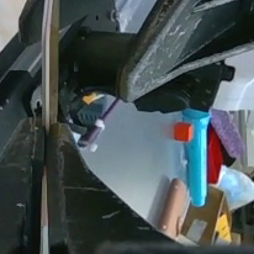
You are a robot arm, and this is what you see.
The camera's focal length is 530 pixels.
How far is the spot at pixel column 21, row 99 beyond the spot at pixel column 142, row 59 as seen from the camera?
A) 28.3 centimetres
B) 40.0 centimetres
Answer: A
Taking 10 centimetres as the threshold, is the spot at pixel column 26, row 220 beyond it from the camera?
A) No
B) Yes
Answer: A
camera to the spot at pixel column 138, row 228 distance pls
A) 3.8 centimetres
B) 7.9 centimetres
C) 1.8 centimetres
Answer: B
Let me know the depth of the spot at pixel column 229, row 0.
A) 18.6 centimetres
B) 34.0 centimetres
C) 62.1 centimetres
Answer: A
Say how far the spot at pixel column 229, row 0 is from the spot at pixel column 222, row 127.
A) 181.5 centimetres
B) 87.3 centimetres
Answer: B
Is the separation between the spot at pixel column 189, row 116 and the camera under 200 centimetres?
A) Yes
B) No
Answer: A
